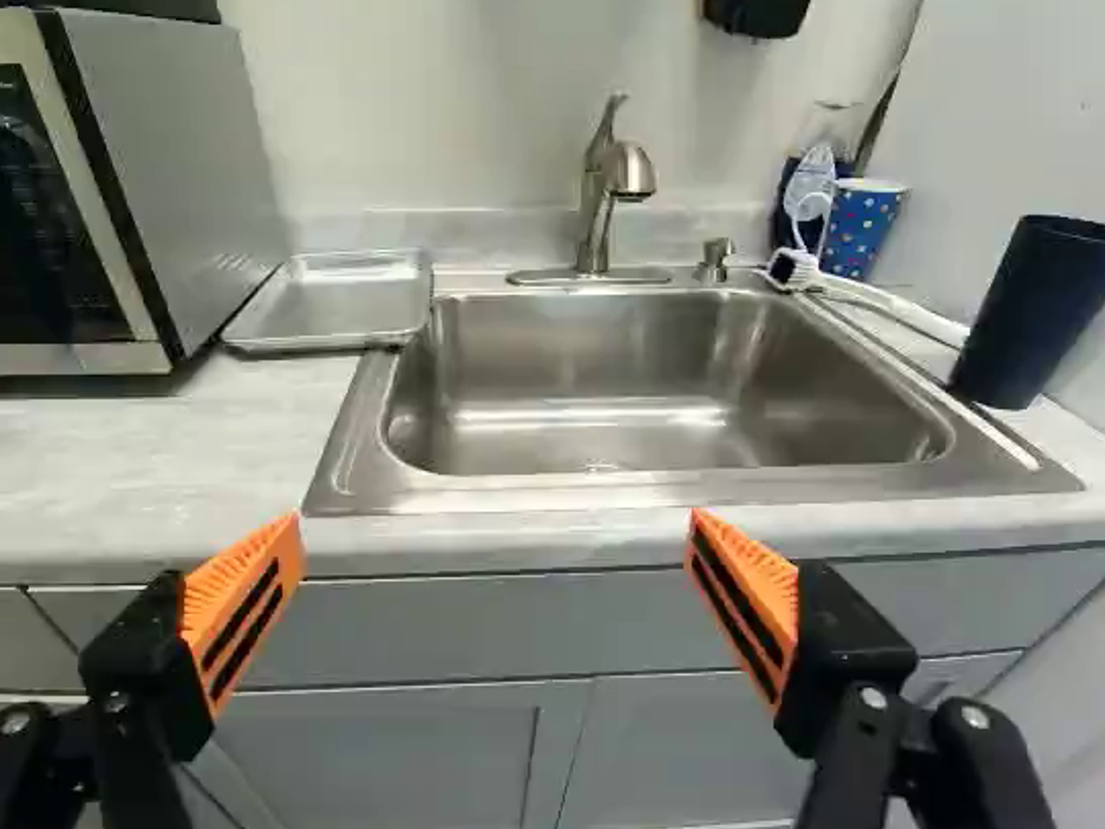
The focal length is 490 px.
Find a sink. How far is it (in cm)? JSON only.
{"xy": [674, 381], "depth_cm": 79.9}
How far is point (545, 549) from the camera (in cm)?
35.7
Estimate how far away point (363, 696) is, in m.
0.461
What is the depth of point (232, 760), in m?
0.539
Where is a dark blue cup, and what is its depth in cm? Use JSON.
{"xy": [1038, 310], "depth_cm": 41.7}
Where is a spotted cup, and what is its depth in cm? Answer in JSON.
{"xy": [862, 232], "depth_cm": 67.1}
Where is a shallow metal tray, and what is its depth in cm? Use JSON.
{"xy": [334, 301], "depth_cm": 68.0}
